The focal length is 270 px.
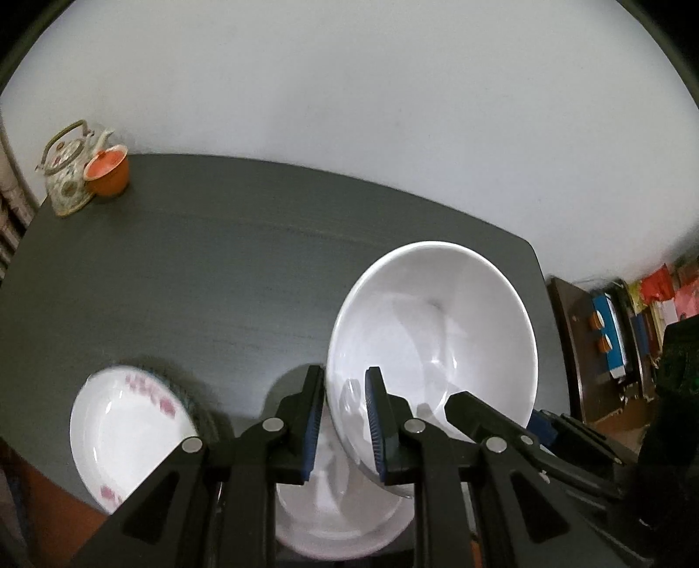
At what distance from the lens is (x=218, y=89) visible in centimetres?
29.0

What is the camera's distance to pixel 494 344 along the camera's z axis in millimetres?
137

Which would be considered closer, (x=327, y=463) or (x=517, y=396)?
(x=517, y=396)

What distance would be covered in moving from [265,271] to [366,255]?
147mm

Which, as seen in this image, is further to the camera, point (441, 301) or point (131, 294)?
point (131, 294)

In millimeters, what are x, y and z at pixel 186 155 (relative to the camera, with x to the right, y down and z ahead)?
(-295, -266, 385)

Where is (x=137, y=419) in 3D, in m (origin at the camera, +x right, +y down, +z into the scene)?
(-0.215, 0.125, 0.195)

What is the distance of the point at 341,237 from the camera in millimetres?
391

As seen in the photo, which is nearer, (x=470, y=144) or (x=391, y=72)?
(x=391, y=72)

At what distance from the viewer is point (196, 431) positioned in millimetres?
200

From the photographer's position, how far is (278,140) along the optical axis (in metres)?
0.39

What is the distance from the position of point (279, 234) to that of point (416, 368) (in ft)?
0.93

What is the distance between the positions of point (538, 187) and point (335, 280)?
1.580ft

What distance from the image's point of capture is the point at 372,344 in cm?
14.0

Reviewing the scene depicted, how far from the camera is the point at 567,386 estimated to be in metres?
0.41

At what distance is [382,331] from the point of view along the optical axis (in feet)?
0.47

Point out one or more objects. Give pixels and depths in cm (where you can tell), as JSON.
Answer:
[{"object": "patterned teapot", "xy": [70, 171]}, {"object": "orange cup", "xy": [108, 171]}, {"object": "large white bowl", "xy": [432, 331], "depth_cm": 15.0}, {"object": "white plate", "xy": [127, 437]}, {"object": "dark table", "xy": [240, 271], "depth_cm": 32.1}]

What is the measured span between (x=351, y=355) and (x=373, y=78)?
15.21 inches
